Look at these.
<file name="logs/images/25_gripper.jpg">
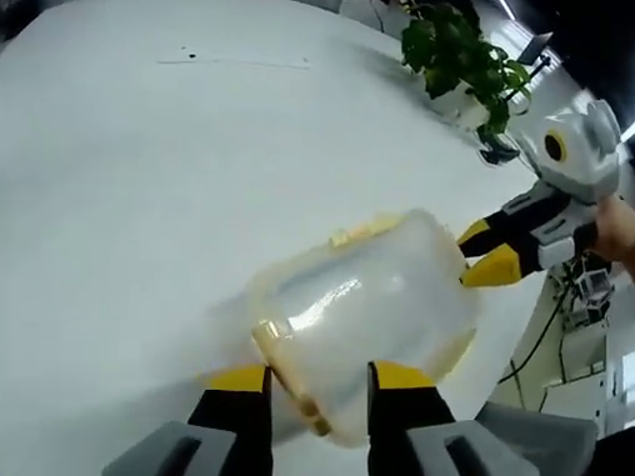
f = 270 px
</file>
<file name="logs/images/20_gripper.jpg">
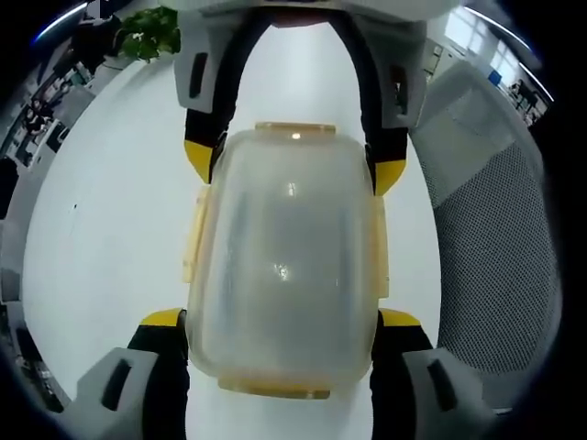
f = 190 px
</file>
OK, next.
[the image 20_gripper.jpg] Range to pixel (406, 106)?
Depth: 7.0 centimetres.
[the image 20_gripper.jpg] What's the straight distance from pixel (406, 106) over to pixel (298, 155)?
Estimated: 9.5 centimetres.
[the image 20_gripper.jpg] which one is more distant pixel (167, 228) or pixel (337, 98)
Pixel (337, 98) is farther.
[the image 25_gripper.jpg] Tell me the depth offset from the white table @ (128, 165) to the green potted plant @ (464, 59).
22.5 centimetres behind.
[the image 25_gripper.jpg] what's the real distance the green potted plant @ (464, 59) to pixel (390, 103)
That's roughly 22.1 centimetres.
